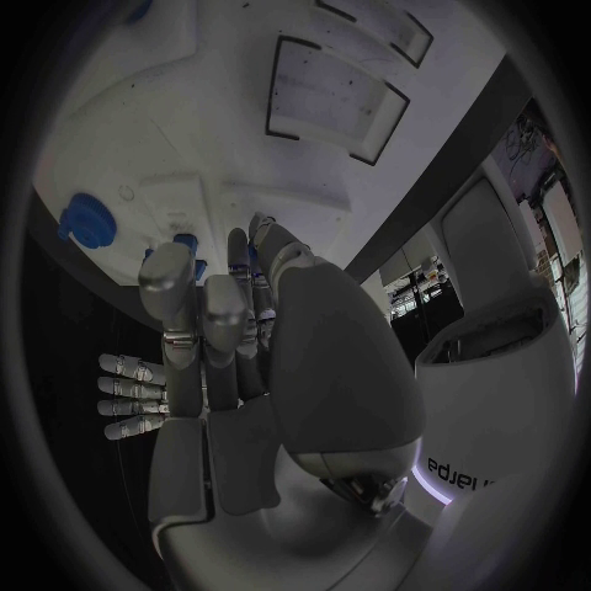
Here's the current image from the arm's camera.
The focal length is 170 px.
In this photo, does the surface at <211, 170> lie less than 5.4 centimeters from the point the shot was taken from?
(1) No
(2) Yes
1
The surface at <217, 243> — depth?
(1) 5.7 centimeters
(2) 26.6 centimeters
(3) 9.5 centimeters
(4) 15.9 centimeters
4
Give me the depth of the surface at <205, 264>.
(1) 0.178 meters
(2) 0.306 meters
1
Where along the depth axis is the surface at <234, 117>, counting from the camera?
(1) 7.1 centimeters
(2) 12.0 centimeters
1
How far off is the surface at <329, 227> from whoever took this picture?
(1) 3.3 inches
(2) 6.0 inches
2
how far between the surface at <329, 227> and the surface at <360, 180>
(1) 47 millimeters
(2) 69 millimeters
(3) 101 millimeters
1
